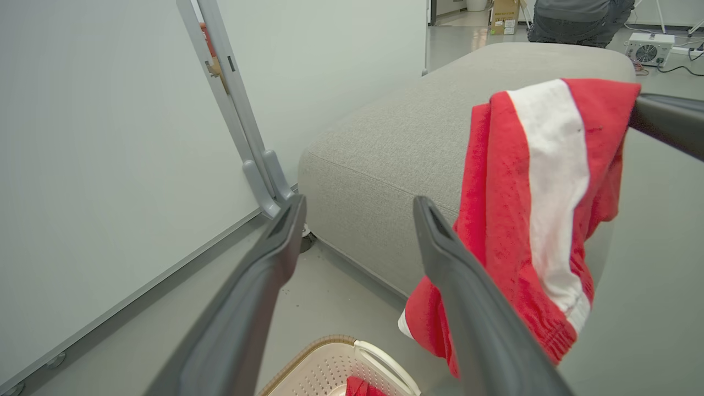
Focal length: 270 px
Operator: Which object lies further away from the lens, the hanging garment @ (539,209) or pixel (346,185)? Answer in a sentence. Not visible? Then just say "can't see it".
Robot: It would be pixel (346,185).
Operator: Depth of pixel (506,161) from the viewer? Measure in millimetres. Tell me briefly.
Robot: 151 millimetres, roughly.
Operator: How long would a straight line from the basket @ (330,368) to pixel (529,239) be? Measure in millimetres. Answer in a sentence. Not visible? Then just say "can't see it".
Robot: It's about 434 millimetres.
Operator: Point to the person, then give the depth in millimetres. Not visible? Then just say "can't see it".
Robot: (577,20), 1420 millimetres
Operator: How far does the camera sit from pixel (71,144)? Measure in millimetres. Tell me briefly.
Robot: About 470 millimetres from the camera.
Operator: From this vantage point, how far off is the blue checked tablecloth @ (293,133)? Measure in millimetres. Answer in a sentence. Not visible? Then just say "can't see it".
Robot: can't see it
